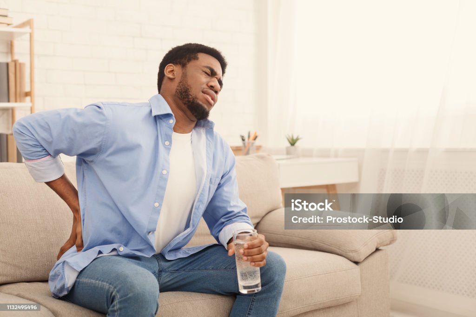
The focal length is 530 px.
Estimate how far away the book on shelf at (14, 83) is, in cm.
303.5
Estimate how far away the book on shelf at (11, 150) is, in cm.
300.8
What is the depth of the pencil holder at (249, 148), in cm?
336.5
